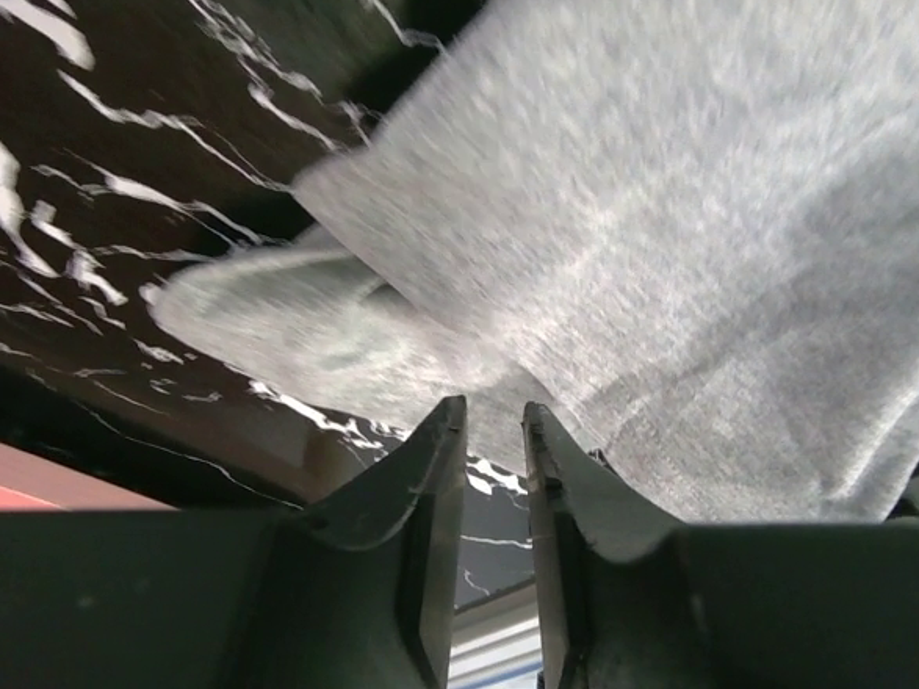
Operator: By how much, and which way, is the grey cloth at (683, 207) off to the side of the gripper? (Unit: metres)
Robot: 0.043 m to the right
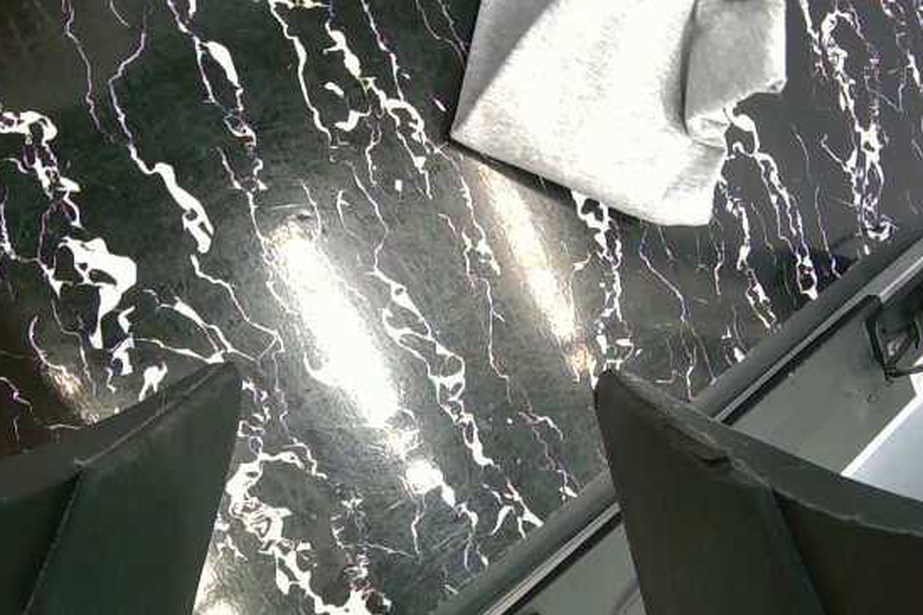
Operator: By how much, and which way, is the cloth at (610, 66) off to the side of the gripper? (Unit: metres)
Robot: 0.121 m to the right
